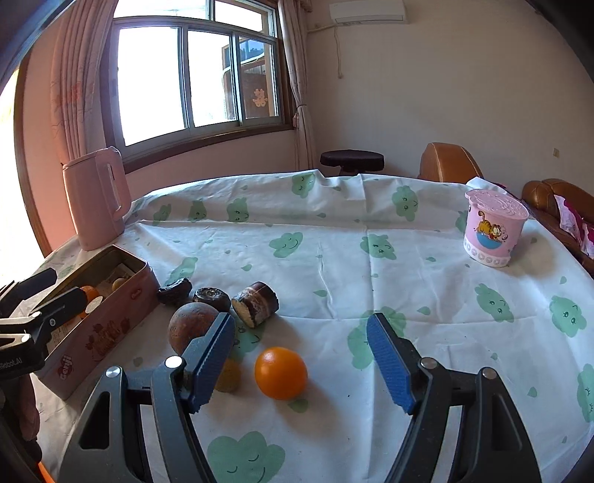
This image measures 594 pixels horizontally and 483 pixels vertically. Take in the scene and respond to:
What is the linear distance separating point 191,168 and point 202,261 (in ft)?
4.27

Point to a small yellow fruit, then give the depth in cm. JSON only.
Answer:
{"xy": [228, 375], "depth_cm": 13.9}

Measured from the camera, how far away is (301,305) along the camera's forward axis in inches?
8.50

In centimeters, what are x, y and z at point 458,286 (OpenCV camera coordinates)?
(18.2, 3.5, 21.4)

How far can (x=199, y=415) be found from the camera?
0.406ft

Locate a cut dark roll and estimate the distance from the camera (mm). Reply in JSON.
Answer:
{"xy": [256, 303], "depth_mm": 186}

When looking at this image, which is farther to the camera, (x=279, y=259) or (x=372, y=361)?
(x=279, y=259)

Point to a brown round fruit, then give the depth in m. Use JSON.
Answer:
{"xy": [193, 327], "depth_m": 0.148}

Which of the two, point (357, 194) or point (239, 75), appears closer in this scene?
point (357, 194)

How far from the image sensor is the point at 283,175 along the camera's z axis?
40.6 cm

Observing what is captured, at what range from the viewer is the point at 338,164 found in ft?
6.18

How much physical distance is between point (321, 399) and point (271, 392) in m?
0.04

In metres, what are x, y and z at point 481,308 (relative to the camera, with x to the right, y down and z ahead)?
(0.195, 0.056, 0.181)

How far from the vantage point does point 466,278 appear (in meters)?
0.22

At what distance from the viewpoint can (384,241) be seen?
11.85 inches

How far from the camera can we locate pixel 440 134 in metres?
1.70

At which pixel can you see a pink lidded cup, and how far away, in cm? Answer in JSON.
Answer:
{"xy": [494, 227], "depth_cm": 20.8}

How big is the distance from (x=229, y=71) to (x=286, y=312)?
204.4cm

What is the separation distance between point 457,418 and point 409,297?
132mm

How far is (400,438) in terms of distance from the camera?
0.10m

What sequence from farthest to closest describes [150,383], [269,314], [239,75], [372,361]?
1. [239,75]
2. [269,314]
3. [372,361]
4. [150,383]
